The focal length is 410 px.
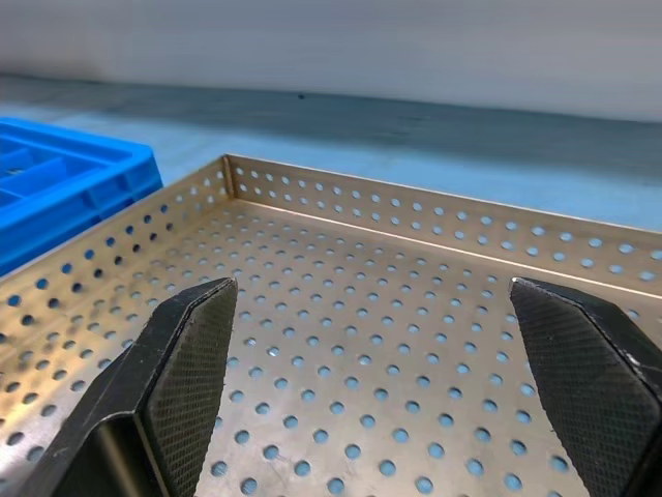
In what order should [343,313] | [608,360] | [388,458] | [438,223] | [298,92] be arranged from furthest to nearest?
[298,92]
[438,223]
[343,313]
[388,458]
[608,360]

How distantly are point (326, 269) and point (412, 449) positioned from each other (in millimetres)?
128

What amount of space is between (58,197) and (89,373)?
104 millimetres

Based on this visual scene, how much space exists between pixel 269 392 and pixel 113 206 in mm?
170

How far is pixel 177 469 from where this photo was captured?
0.065m

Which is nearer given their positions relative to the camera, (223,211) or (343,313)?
(343,313)

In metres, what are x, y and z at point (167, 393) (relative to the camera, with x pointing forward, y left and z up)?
(0.063, 0.024, -0.022)

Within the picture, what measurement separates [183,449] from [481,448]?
0.455 feet

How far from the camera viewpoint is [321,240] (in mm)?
299

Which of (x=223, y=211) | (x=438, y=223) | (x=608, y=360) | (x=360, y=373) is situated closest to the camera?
(x=608, y=360)

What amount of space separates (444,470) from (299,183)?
22.3 centimetres

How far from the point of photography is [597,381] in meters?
0.069

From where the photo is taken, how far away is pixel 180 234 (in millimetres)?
312

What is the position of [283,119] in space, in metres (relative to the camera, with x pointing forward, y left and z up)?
(0.507, 0.052, 0.163)

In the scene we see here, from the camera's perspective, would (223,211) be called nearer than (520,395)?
No

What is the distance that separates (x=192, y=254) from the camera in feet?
0.963

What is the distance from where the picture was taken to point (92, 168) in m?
0.327

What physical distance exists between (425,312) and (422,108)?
0.353 metres

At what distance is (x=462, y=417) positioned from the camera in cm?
17.6

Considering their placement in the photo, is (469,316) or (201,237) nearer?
(469,316)

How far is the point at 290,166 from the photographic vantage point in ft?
1.038

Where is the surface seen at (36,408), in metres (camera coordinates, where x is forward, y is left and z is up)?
(0.196, 0.139, -0.076)

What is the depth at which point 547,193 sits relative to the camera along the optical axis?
32.2cm
